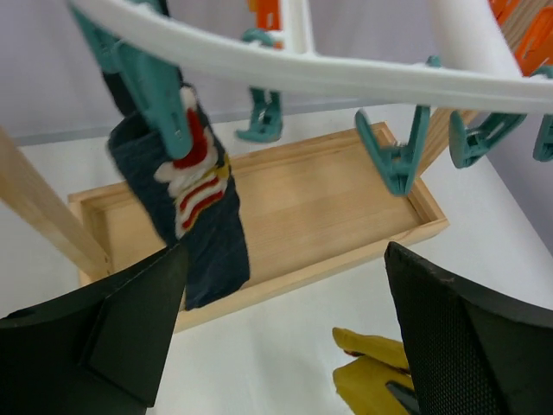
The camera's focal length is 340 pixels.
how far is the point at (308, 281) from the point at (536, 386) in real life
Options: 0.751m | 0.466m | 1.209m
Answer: 0.466m
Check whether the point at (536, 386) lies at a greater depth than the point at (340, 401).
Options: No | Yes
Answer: No
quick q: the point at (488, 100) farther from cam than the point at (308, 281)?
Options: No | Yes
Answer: No
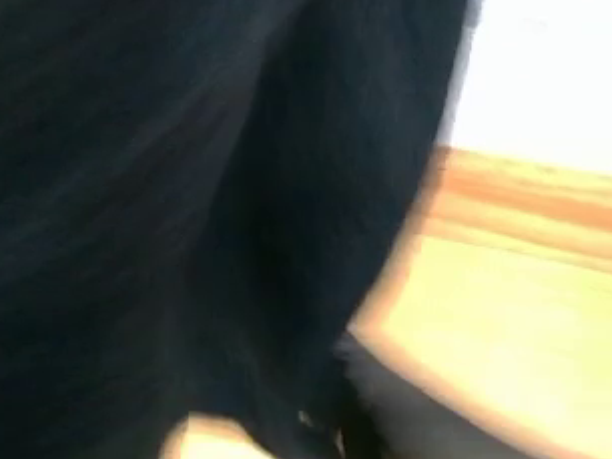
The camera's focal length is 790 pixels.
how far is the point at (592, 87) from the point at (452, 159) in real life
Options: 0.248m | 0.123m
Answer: 0.123m
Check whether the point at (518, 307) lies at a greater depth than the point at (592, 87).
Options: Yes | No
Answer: No
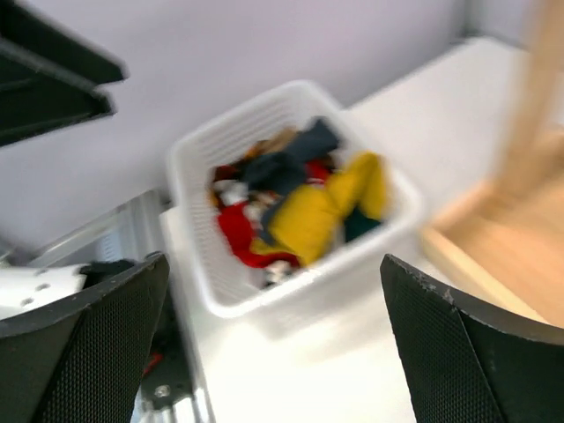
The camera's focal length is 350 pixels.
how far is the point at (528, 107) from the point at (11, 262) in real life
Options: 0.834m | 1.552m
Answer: 0.834m
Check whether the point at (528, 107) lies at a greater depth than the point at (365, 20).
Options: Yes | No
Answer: No
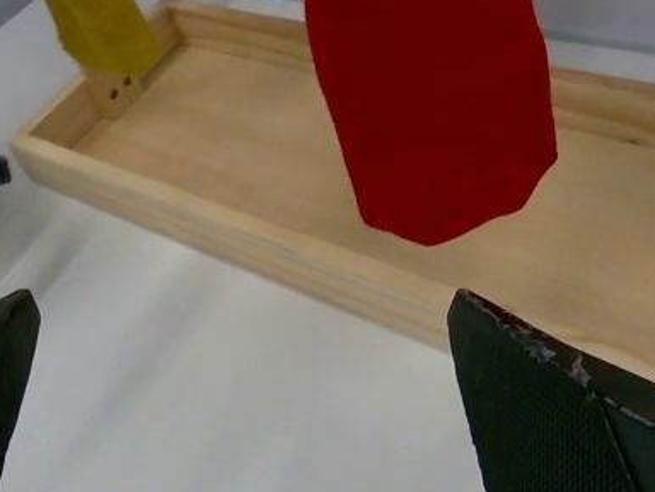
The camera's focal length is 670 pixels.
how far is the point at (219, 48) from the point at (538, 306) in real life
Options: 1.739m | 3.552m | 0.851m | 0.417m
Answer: 0.417m
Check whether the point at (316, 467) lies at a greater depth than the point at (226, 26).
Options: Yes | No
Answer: No
